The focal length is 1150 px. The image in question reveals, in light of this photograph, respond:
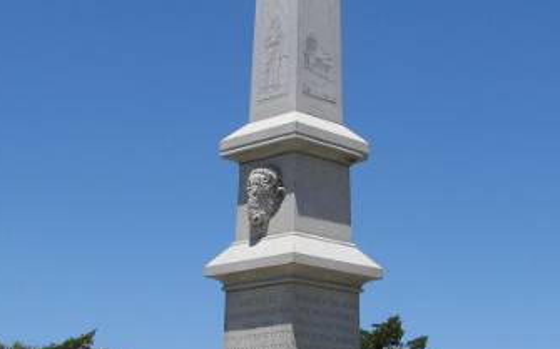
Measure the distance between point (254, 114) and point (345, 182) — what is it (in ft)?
5.30

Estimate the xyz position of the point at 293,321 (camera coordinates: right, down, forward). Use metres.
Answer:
(0.17, 1.84, 14.33)

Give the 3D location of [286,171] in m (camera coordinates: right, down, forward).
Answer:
(0.09, -0.04, 15.26)

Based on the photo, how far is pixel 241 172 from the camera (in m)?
16.0

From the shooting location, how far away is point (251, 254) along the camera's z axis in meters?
14.8

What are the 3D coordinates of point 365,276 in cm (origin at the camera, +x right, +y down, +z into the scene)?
(112, 134, 1508)

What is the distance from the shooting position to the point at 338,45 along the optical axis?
54.1ft

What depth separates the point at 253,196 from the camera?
1526cm

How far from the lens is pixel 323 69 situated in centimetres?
1616

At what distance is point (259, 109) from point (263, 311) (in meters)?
3.01

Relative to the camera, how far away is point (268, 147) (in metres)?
15.5

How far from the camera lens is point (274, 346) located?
566 inches

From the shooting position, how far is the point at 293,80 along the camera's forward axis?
617 inches

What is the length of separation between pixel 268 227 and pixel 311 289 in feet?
3.50

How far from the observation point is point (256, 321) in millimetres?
14718
